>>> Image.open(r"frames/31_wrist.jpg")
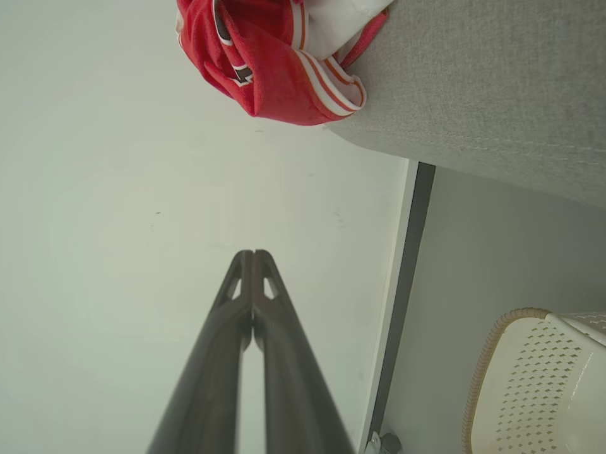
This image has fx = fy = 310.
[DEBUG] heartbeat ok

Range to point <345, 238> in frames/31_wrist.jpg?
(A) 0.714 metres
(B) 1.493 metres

(A) 0.714 metres

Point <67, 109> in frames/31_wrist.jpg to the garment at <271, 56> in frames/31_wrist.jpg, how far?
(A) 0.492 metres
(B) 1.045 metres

(A) 0.492 metres

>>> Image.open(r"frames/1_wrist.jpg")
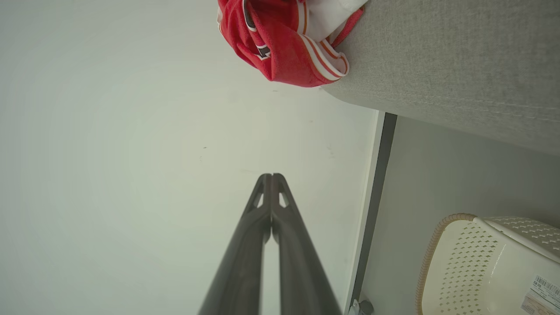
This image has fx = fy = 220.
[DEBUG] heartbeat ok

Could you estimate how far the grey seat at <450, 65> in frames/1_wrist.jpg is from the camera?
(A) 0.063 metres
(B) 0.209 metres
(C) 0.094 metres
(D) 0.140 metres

(D) 0.140 metres

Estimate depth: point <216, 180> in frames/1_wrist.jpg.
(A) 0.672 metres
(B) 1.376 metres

(A) 0.672 metres

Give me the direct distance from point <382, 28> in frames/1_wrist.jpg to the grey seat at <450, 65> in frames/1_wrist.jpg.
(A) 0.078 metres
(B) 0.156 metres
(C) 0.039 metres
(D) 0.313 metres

(A) 0.078 metres

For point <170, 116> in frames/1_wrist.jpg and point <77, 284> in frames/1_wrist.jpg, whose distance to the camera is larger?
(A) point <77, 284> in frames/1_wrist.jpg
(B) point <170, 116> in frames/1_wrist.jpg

(A) point <77, 284> in frames/1_wrist.jpg

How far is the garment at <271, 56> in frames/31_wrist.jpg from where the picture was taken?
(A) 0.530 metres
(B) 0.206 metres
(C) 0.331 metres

(B) 0.206 metres

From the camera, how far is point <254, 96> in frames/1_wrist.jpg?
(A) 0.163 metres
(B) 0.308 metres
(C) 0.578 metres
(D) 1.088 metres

(C) 0.578 metres

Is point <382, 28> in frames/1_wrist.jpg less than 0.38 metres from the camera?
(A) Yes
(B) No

(A) Yes

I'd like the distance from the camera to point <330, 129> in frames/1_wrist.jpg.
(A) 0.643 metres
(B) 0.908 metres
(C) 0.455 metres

(A) 0.643 metres

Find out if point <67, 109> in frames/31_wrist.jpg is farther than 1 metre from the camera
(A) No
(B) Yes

(A) No

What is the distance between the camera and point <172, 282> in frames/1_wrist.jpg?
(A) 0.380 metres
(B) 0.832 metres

(B) 0.832 metres

